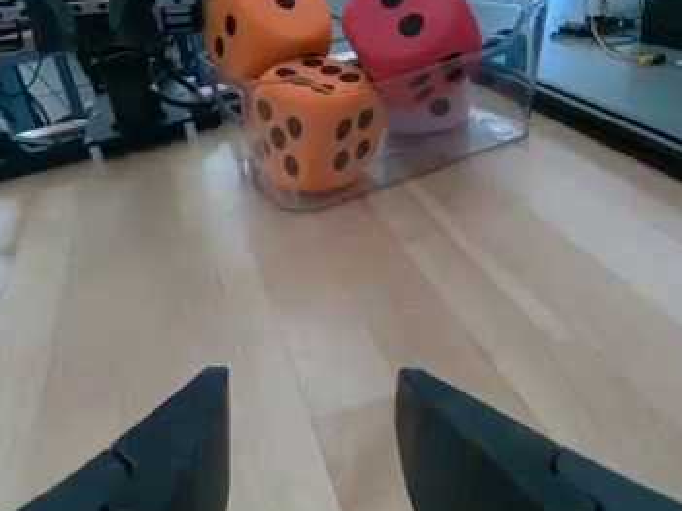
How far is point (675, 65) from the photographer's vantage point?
3.09 metres

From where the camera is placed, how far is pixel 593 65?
10.676 ft

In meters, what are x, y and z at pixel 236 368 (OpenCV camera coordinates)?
(-0.058, 0.061, 0.336)

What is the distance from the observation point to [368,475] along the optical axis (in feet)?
0.87

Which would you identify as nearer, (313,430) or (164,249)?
(313,430)

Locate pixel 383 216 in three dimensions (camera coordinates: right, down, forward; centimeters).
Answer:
(2.9, -2.8, 46.7)

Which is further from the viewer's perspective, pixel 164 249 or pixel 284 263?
pixel 164 249

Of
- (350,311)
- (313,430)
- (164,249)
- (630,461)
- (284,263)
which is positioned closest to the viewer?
(630,461)

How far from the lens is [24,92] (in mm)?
1810

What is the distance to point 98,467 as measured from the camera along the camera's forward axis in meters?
0.07

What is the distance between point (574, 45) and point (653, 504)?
3.83m

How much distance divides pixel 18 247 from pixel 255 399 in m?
0.31

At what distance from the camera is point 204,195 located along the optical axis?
545 millimetres

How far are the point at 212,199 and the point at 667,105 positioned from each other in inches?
105.17

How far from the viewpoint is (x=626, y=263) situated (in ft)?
1.24

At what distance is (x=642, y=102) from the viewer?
2813 mm

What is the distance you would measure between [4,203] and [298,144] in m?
0.33

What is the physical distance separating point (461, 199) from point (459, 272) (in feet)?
0.33

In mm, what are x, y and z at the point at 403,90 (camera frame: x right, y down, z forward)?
(44, -121, 480)

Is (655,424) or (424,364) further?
(424,364)

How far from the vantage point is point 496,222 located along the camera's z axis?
1.431 feet

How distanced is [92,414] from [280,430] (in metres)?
0.10

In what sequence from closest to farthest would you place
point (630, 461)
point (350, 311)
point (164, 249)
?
point (630, 461), point (350, 311), point (164, 249)
